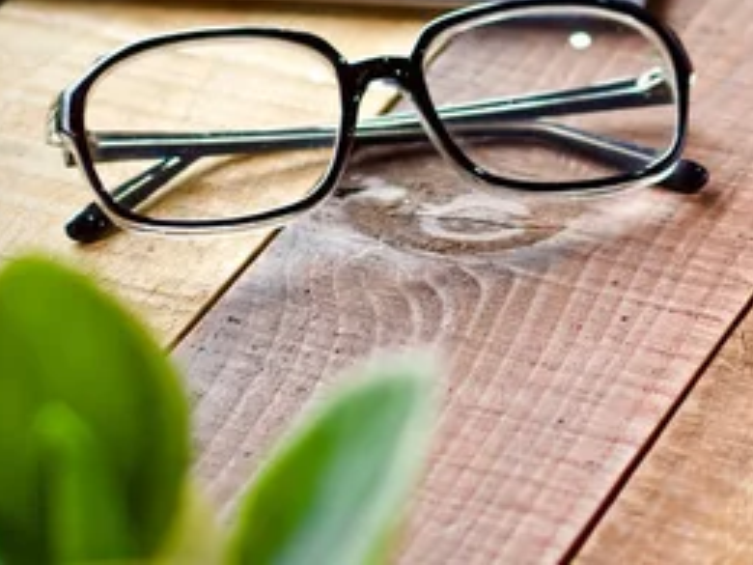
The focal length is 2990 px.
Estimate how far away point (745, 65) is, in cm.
68.0
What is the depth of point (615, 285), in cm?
62.2
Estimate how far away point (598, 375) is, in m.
0.60
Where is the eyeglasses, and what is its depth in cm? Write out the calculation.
Position in the image: (311, 117)
Edges: (50, 140), (687, 82)
Span in the image = sqrt((687 - 50)^2 + (140 - 82)^2) = 640 px
True span: about 14.1 cm
Depth = focal length * true span / span in the image = 2990 * 14.1 / 640 = 65.9 cm
